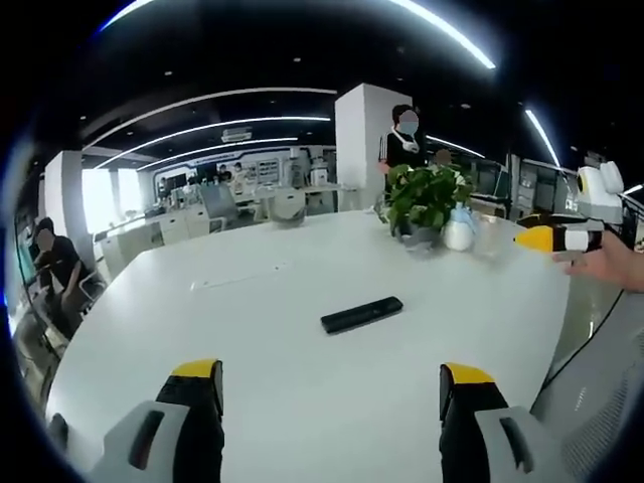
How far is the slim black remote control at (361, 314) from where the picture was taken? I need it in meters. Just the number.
0.357
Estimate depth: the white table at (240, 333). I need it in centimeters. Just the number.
32.7
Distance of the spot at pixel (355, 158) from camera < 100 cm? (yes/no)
No.
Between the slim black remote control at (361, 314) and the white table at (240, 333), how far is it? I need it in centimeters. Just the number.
21.4
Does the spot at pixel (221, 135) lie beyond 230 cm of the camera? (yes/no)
Yes.
